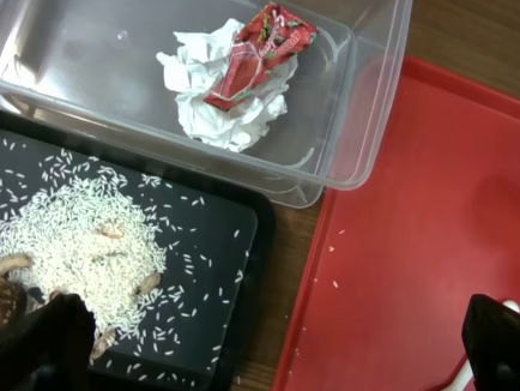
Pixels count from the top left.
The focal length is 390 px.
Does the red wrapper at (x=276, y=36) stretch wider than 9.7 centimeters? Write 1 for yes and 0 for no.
0

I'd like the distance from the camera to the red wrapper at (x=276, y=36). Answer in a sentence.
The distance between the lens and the red wrapper at (x=276, y=36) is 35.1 centimeters.

